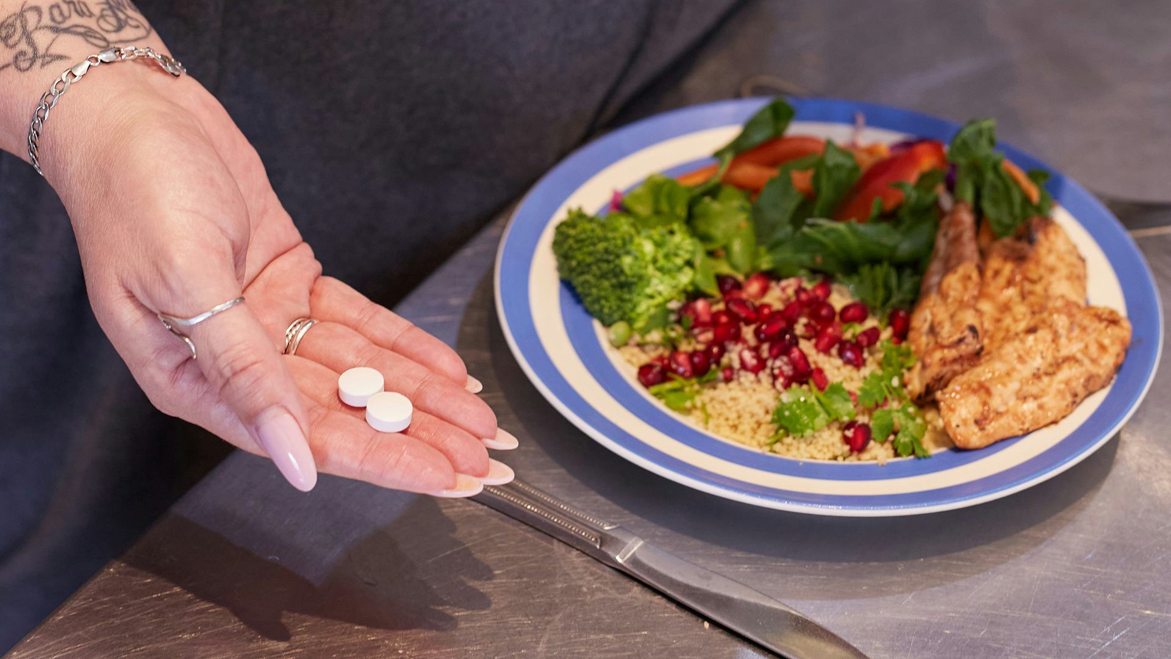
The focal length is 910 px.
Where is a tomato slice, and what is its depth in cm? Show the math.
Pixel: (888, 176)
Edges: (834, 218), (941, 143)
Apparent size = √((941 - 834)² + (218 - 143)²) = 131 px
True size ≈ 6.0 cm
Depth = focal length · true size / apparent size = 910 · 6.0 / 131 = 41.7 cm
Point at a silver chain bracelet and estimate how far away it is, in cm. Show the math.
Pixel: (77, 75)
Edges: (28, 128), (150, 47)
Apparent size = √((150 - 28)² + (128 - 47)²) = 146 px
True size ≈ 4.7 cm
Depth = focal length · true size / apparent size = 910 · 4.7 / 146 = 29.3 cm
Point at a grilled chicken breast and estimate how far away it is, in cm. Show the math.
Pixel: (946, 307)
Edges: (927, 399), (963, 202)
Apparent size = √((963 - 927)² + (399 - 202)²) = 200 px
True size ≈ 7.8 cm
Depth = focal length · true size / apparent size = 910 · 7.8 / 200 = 35.5 cm
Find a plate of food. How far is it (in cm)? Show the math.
Pixel: (828, 305)
Edges: (496, 272), (1160, 343)
Apparent size = √((1160 - 496)² + (343 - 272)²) = 668 px
True size ≈ 26.8 cm
Depth = focal length · true size / apparent size = 910 · 26.8 / 668 = 36.5 cm
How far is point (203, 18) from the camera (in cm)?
37.4
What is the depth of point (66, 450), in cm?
40.3
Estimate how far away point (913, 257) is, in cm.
39.4
